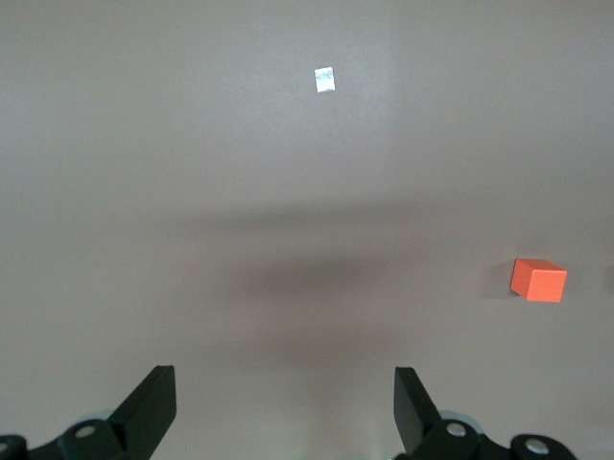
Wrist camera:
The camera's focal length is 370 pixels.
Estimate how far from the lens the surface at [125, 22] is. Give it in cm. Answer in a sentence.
The surface at [125, 22] lies at roughly 48.5 cm from the camera.
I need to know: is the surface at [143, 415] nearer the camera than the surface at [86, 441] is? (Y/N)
N
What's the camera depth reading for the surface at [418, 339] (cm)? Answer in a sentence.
Looking through the camera, the surface at [418, 339] is about 59.8 cm away.
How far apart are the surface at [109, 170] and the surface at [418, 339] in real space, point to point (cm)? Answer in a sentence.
The direct distance between the surface at [109, 170] and the surface at [418, 339] works out to 53.7 cm.
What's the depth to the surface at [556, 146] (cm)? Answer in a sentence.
Relative to the camera, the surface at [556, 146] sits at a depth of 52.4 cm.
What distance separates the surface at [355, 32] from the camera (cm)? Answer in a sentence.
Looking through the camera, the surface at [355, 32] is about 48.7 cm away.
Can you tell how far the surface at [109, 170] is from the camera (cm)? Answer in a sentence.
The surface at [109, 170] sits 53.2 cm from the camera.
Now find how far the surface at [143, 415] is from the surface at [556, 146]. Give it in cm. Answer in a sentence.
The Euclidean distance from the surface at [556, 146] to the surface at [143, 415] measures 60.1 cm.
